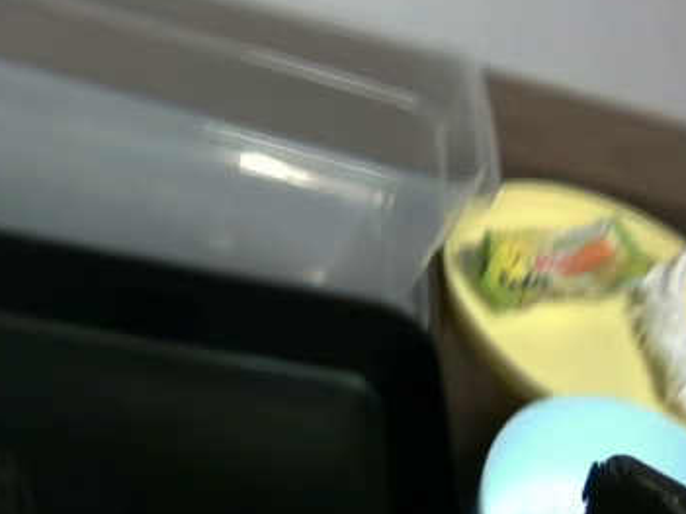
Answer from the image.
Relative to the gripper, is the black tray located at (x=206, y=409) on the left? Yes.
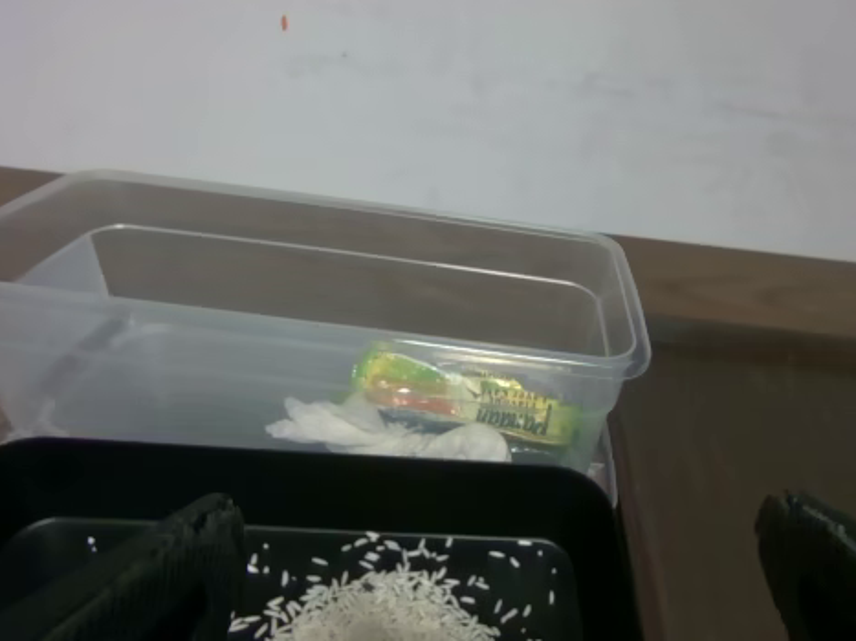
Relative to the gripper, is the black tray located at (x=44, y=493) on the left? Yes.
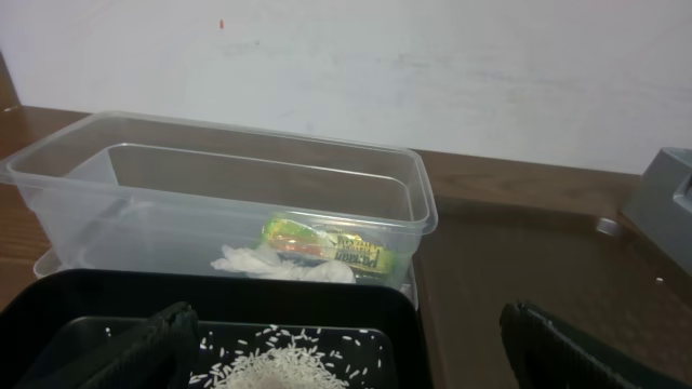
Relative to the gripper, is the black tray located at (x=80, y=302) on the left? Yes.
